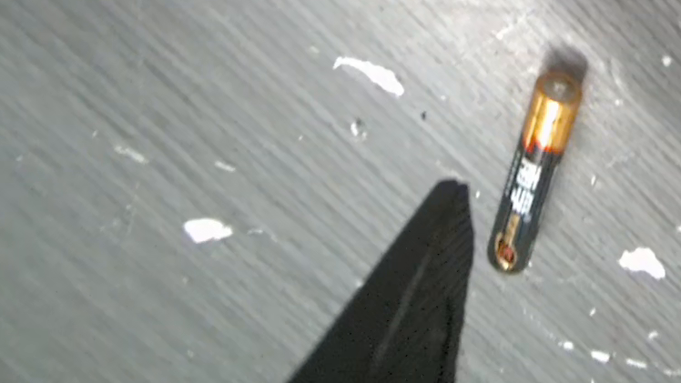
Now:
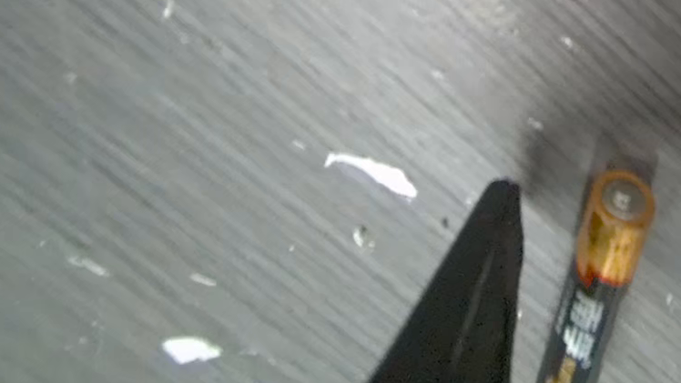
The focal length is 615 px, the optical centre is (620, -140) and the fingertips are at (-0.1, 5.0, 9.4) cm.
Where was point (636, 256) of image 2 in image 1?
[568, 131]
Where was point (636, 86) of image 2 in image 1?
[572, 6]
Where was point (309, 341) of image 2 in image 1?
[306, 220]
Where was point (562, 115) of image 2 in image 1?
[517, 28]
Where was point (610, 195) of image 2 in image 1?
[550, 84]
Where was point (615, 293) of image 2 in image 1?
[551, 160]
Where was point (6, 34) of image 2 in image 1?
out of view
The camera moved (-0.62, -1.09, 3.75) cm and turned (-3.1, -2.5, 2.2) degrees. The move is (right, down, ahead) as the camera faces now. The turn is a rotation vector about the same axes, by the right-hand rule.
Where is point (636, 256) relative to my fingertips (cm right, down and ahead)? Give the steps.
In image 1: (568, 131)
Lens distortion: small
With the camera's turn undone = (568, 131) rotated by (3.1, 2.5, -2.2) degrees = (605, 93)
Shift in y = 93 - 256 = -163 px
Pixels from centre = 93 - (-140) = 233 px
Depth = (focal length · move down - pixels from centre · move ahead) / shift = (615 · (-1.09) - 233 · 3.75) / (-163) = (-670.35 - 873.75) / (-163) = -1544.1 / (-163) = 9.5 cm
Right of the camera ≈ 0.3 cm
Down from the camera ≈ 5.7 cm
Offset = (right, down, depth) - fingertips = (0.3, 5.7, 9.5) - (-0.1, 5.0, 9.4) = (0.4, 0.7, 0.1) cm
Would the fingertips close on that exact spot? yes
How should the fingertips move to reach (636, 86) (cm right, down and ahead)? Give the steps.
In image 1: (572, 6)
Lens distortion: small
With the camera's turn undone = (572, 6) rotated by (3.1, 2.5, -2.2) degrees = (604, -28)
Shift in y = -28 - 86 = -114 px
Pixels from centre = -28 - (-140) = 112 px
Depth = (focal length · move down - pixels from centre · move ahead) / shift = (615 · (-1.09) - 112 · 3.75) / (-114) = (-670.35 - 420) / (-114) = -1090.35 / (-114) = 9.6 cm
Right of the camera ≈ 0.3 cm
Down from the camera ≈ 3.3 cm
Offset = (right, down, depth) - fingertips = (0.3, 3.3, 9.6) - (-0.1, 5.0, 9.4) = (0.4, -1.7, 0.2) cm
Would the fingertips close on that exact spot? maybe
